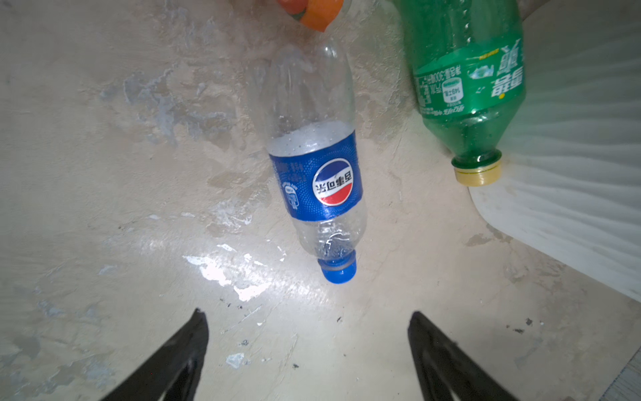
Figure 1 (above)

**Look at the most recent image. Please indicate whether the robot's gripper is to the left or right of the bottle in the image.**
left

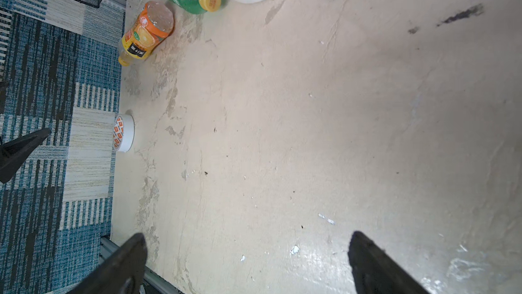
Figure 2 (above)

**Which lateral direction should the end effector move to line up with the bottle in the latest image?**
left

